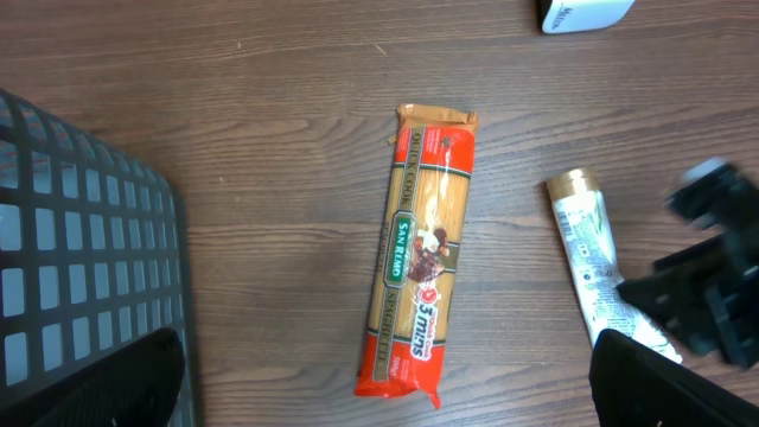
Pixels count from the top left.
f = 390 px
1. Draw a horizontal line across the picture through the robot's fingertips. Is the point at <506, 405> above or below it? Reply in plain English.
In the picture, the point at <506, 405> is below the robot's fingertips.
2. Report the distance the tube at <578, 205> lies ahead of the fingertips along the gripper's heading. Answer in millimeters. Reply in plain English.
Looking down the gripper's axis, the fingertips are behind the tube at <578, 205> by 282 mm.
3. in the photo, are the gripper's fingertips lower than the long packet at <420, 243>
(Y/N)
Y.
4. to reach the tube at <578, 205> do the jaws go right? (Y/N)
Y
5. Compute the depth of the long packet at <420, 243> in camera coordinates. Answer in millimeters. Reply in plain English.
As far as I can tell, the long packet at <420, 243> is 401 mm from the camera.
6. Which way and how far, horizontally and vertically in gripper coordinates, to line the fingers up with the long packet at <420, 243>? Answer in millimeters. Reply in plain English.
The alignment correction needed for the long packet at <420, 243> in the tool frame is 42 mm right and 131 mm down.
